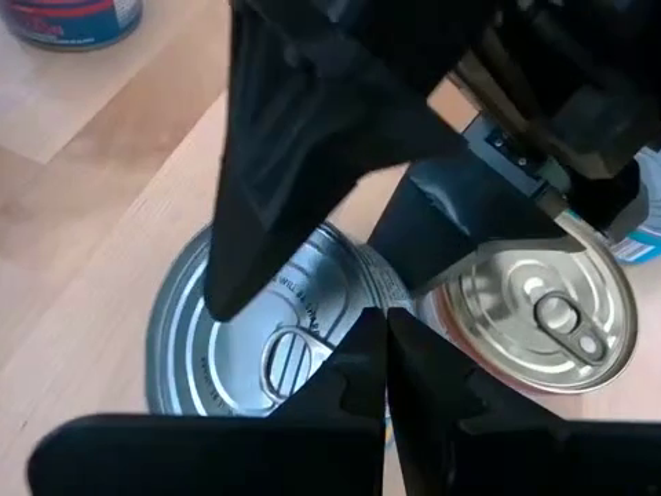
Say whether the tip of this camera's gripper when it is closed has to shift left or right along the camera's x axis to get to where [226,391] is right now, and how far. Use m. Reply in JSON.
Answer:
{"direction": "left", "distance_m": 0.037}

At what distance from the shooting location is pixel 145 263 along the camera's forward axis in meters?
0.20

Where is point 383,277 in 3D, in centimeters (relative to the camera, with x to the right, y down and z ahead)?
(1.5, 0.9, 13.0)

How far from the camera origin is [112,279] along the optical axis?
0.642 ft

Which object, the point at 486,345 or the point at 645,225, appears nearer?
the point at 486,345

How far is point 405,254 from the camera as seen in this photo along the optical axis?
0.15 metres

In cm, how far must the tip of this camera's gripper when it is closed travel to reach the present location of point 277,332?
2.6

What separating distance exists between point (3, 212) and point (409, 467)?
8.34 inches

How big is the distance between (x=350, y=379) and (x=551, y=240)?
0.09 metres

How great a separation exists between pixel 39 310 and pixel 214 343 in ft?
0.37

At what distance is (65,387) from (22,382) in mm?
16

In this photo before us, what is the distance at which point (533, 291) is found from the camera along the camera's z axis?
184 mm

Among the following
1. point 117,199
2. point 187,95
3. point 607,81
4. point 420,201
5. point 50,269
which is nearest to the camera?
point 607,81

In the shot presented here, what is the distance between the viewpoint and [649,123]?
0.328 feet

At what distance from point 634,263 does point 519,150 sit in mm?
169

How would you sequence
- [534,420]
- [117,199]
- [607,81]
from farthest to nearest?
[117,199], [607,81], [534,420]

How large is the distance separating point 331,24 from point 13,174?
0.694ft

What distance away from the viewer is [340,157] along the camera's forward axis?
0.08m

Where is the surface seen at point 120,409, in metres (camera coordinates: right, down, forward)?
(-0.082, 0.063, 0.172)

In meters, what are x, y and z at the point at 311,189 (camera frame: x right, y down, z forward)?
(-0.004, -0.011, 0.087)

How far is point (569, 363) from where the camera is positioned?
6.74 inches

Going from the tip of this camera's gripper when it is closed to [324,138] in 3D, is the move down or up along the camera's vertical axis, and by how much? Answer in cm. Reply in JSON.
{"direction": "up", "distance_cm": 3.9}

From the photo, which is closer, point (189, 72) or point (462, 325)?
point (462, 325)

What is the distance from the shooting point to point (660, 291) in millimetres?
246

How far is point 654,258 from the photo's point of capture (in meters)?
0.26

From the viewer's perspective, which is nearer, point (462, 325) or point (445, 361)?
point (445, 361)

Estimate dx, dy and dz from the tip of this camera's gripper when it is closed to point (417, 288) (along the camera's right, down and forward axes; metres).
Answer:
(0.018, -0.007, 0.035)
